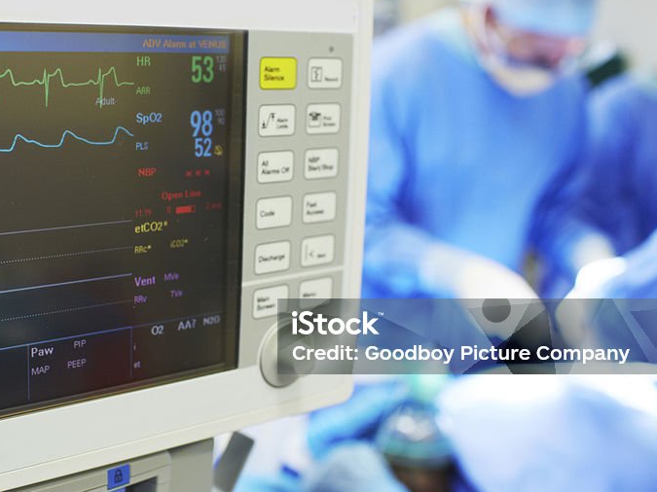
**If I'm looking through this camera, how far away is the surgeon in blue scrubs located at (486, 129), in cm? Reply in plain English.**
The estimated depth of the surgeon in blue scrubs located at (486, 129) from the camera is 213 centimeters.

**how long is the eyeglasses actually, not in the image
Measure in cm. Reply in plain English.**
The longest visible dimension of the eyeglasses is 15 centimeters.

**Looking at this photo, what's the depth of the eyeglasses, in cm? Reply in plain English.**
The eyeglasses lies at roughly 207 centimeters from the camera.

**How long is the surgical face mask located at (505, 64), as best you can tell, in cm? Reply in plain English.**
Based on the photo, the length of the surgical face mask located at (505, 64) is estimated at 18 centimeters.

